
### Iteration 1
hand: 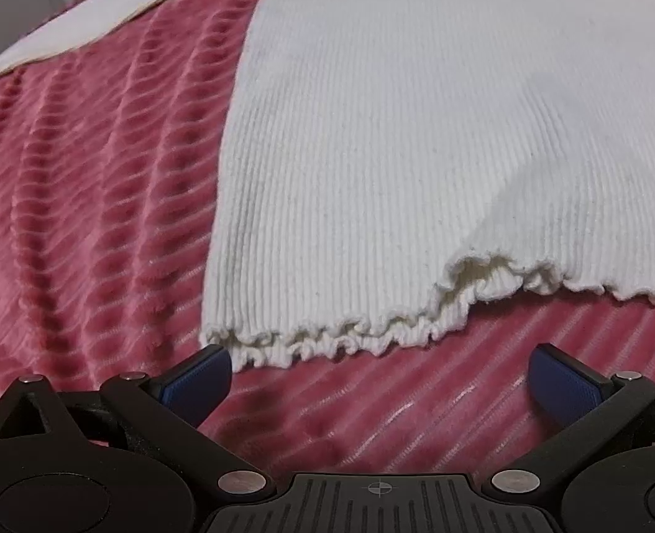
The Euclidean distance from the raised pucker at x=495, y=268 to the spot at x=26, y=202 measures 25.8 cm.
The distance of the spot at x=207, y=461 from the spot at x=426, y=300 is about 12.8 cm.
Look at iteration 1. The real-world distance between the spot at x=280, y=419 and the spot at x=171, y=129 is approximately 16.5 cm.

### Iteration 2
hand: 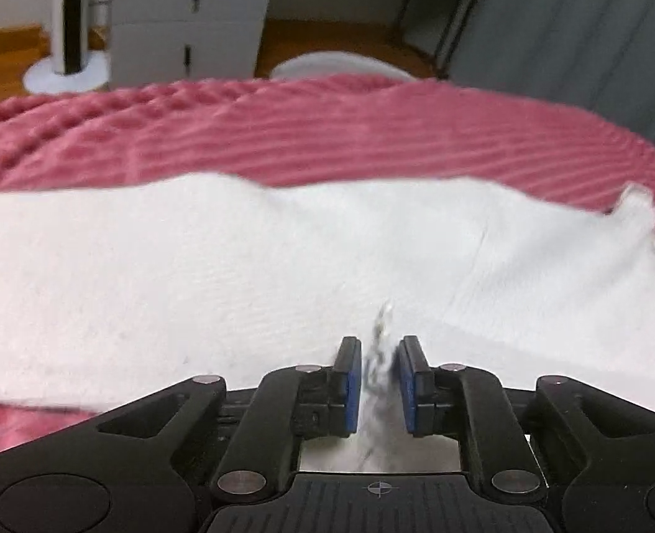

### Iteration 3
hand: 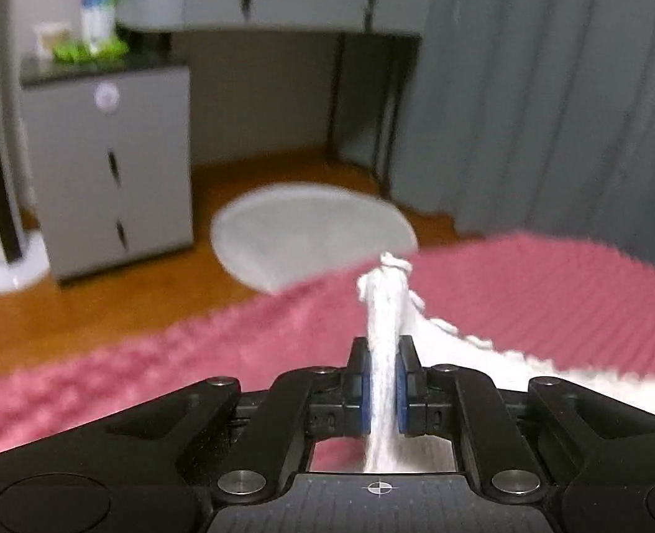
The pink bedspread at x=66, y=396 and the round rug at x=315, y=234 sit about 110.5 cm from each other.

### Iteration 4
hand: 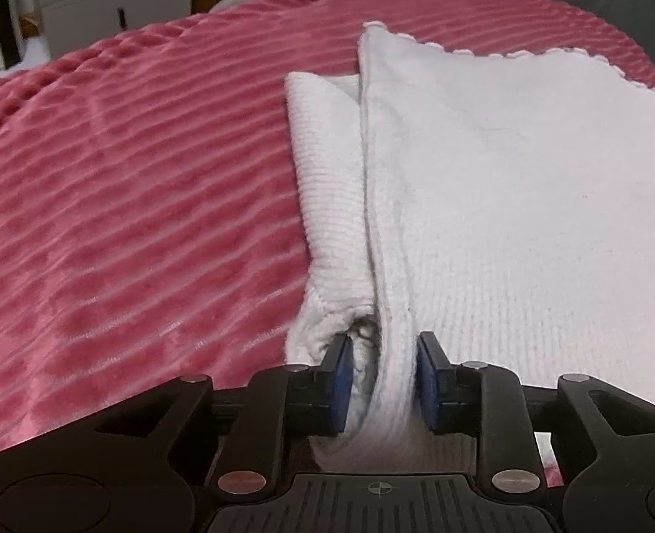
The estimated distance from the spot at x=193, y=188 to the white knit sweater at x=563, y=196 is 16.5 cm.
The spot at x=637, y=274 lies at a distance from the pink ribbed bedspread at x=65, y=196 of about 25.2 cm.
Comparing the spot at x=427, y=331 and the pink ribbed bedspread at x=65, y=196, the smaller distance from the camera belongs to the spot at x=427, y=331.
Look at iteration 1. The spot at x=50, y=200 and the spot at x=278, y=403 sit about 18.8 cm from each other.
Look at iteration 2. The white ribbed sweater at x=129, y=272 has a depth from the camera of 17.1 cm.
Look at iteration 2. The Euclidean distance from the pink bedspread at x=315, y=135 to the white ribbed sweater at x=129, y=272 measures 14.2 cm.
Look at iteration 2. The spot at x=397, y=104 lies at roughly 32.1 cm from the camera.
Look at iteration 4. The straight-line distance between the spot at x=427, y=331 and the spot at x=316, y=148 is 9.7 cm.
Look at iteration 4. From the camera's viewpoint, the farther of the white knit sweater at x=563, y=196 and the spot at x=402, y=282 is the white knit sweater at x=563, y=196.
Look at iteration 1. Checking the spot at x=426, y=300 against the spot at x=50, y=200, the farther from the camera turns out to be the spot at x=50, y=200.
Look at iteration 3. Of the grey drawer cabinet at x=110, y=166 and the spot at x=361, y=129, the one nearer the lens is the grey drawer cabinet at x=110, y=166.
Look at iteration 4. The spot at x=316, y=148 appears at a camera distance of 19.3 cm.
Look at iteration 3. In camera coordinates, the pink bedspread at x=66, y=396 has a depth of 23.4 cm.
